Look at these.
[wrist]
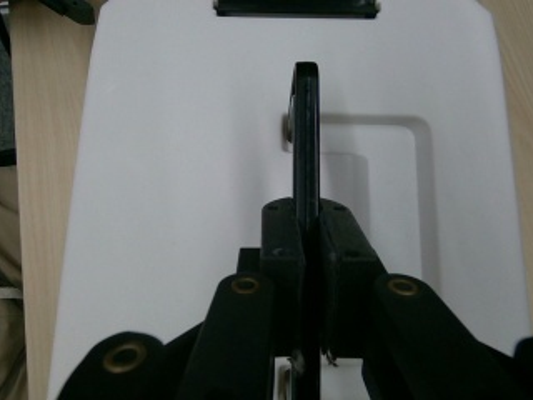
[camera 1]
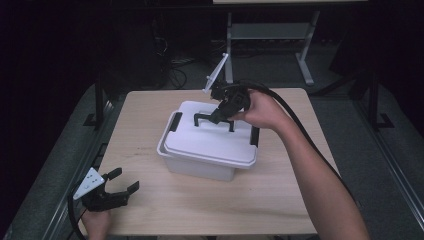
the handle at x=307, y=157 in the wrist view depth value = 4in.
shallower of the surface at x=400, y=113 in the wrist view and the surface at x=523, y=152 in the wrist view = The surface at x=400, y=113 in the wrist view.
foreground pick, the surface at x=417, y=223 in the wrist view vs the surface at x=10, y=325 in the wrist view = The surface at x=417, y=223 in the wrist view.
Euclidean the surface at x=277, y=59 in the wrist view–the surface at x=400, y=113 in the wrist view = 2in.
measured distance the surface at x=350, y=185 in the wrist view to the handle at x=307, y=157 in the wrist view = 2in.
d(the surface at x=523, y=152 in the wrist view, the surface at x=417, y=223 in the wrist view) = 12in.
